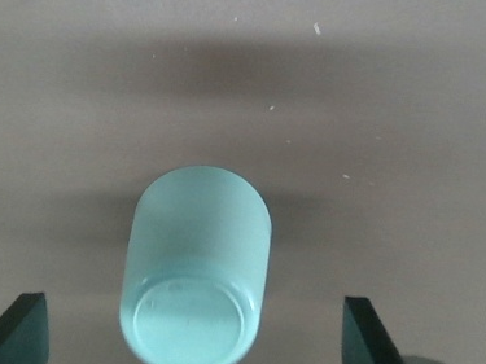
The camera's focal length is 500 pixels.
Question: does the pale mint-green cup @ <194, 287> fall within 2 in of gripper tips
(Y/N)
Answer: Y.

